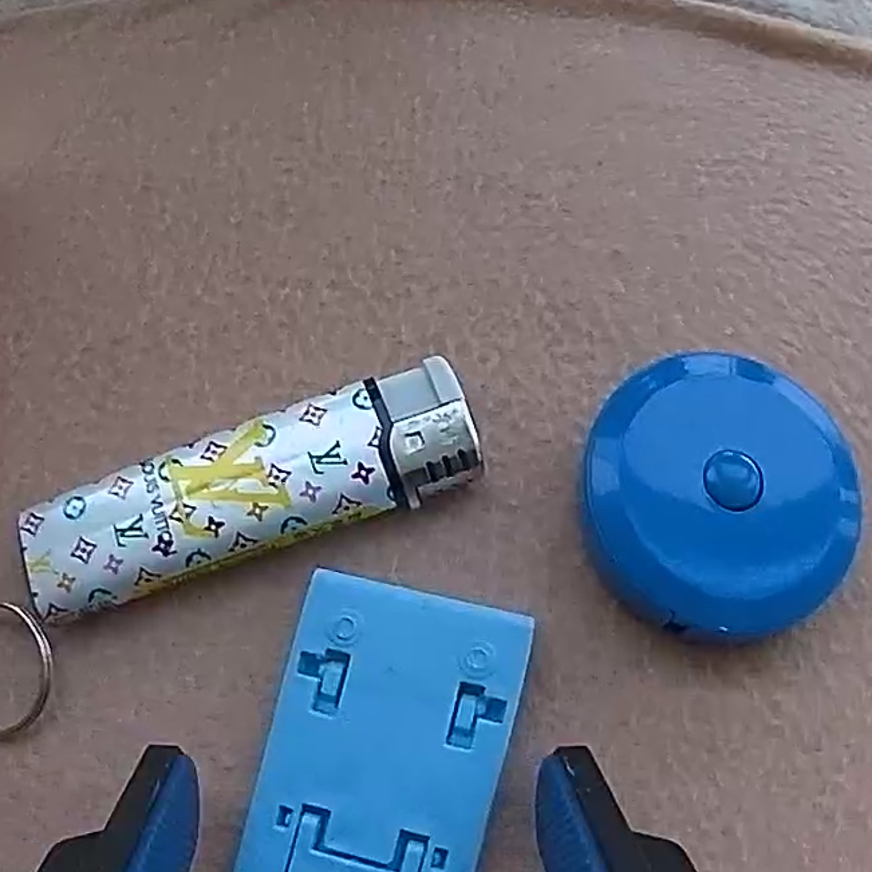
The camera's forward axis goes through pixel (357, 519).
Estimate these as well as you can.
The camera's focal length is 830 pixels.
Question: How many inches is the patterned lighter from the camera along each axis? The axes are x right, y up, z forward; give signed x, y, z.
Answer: (0.0, 0.7, 5.4)

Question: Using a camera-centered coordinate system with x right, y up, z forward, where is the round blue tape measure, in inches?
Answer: (2.3, 0.4, 4.9)

